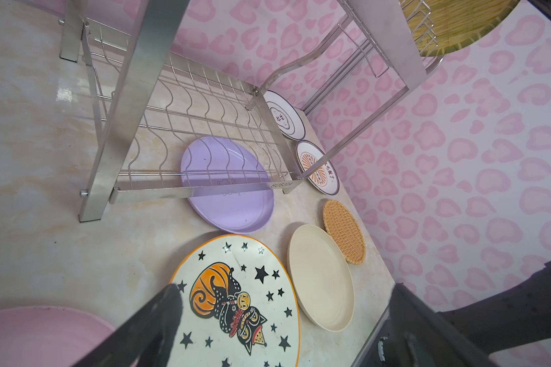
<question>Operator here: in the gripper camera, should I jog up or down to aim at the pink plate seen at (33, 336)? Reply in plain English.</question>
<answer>Go down.</answer>
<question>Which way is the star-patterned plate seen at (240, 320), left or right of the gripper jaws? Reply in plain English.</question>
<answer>Left, as far as I can tell.</answer>
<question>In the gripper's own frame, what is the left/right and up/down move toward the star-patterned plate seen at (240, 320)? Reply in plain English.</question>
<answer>Shift 2.3 inches to the left and 9.0 inches down.</answer>
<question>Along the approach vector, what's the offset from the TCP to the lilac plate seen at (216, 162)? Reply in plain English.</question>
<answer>Still 13.1 inches.</answer>
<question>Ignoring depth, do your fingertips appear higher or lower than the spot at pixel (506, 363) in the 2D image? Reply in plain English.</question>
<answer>The fingertips are higher in the 2D image.</answer>
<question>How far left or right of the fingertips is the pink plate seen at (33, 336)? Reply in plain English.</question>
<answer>Just about 8.8 inches to the left.</answer>
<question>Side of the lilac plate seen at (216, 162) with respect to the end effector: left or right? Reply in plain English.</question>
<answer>From what I can see, left.</answer>
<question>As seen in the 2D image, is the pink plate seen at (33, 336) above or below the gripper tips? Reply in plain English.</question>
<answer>In the 2D image, the pink plate seen at (33, 336) is below the gripper tips.</answer>
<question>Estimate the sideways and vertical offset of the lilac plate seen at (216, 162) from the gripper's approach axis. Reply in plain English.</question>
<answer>The alignment correction needed for the lilac plate seen at (216, 162) in the tool frame is 4.9 inches to the left and 3.5 inches down.</answer>
